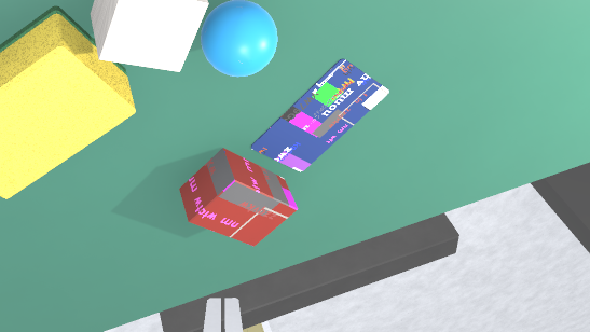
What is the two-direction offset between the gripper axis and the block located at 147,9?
left by 0.032 meters / up by 0.047 meters
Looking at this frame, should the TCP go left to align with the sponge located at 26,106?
yep
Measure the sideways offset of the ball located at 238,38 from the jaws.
right by 0.009 meters
